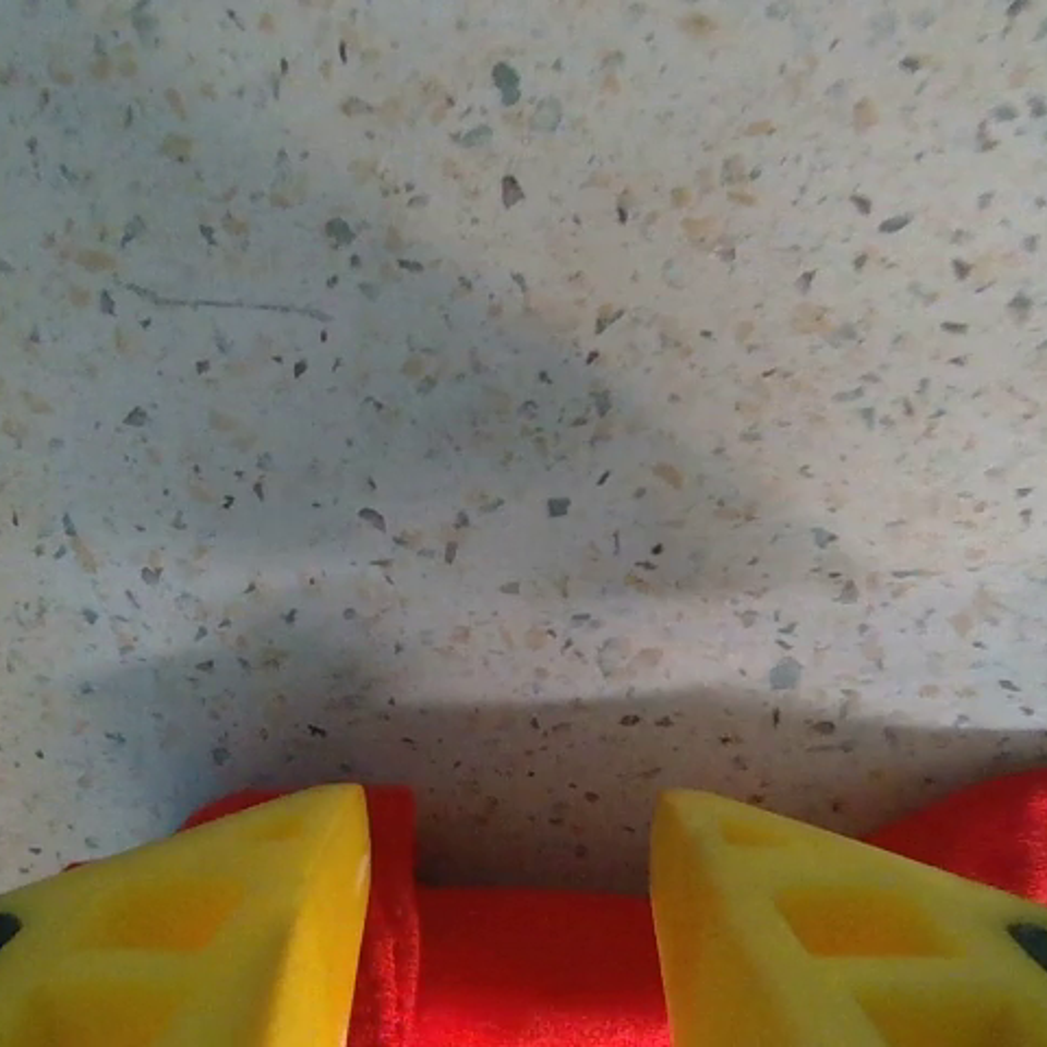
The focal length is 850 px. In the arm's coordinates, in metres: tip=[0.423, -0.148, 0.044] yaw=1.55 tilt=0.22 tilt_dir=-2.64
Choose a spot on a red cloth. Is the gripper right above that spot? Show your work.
Red cloth: pixel (526, 969)
Going straight down, the gripper lands at: (531, 699)
Error right in the picture ~ 0.001 m
Error up in the picture ~ -0.022 m
Picture right, in the arm's axes = (cos(yaw), sin(yaw)) = (cos(1.55), sin(1.55)) = (0.021, 1.000)
Picture up, in the arm's axes = (-sin(yaw), cos(yaw)) = (-1.000, 0.021)
Move = error right * picture right + error up * picture up = 0.001 * (0.021, 1.000) + (-0.022) * (-1.000, 0.021) = (0.022, 0.001) m
Goal = tip + move = (0.423, -0.148) + (0.022, 0.001) = (0.445, -0.147) m
Length of the move = sqrt(0.022**2 + 0.001**2) = 0.022 m
Lined up (within 0.02 m)? 0.022 >= 0.02, so no
